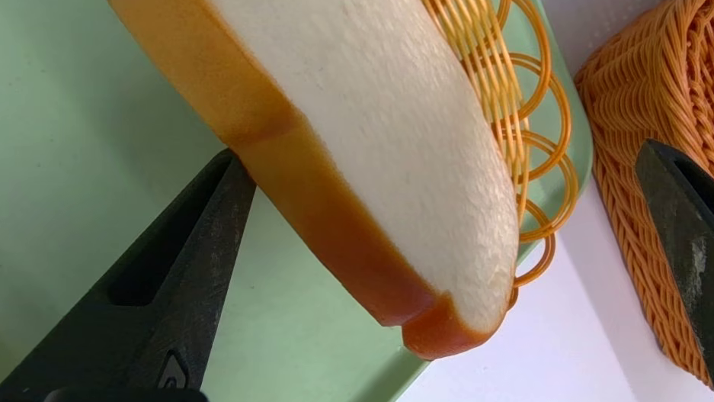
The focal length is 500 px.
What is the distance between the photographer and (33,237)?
0.519 ft

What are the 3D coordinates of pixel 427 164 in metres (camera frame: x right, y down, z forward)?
(0.021, -0.011, 0.140)

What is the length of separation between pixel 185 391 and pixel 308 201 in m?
0.059

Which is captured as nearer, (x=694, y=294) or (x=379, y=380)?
(x=694, y=294)

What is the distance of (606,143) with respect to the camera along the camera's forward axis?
0.263 meters

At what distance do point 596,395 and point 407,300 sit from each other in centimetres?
24.0

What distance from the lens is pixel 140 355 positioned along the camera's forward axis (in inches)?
2.69

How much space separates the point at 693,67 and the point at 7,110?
0.797 feet

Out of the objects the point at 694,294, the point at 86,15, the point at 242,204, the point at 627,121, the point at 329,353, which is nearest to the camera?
the point at 694,294

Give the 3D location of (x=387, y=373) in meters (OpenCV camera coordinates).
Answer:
(0.014, 0.076, 0.220)

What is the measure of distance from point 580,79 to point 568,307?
0.439ft

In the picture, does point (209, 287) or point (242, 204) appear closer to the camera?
point (209, 287)

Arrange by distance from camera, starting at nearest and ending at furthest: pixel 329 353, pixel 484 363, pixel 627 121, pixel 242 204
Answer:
pixel 242 204 < pixel 329 353 < pixel 627 121 < pixel 484 363

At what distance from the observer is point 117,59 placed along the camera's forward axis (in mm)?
166

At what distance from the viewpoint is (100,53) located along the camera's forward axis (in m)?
0.164

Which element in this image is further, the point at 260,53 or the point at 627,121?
the point at 627,121

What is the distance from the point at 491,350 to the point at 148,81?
0.657 feet

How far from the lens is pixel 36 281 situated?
0.159m

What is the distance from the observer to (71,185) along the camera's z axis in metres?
0.162

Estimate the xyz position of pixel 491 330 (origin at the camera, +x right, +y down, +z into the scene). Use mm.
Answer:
(40, 38, 146)

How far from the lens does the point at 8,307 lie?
0.156 meters

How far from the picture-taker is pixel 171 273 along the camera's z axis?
0.267 feet

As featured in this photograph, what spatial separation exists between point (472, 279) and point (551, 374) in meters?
0.173
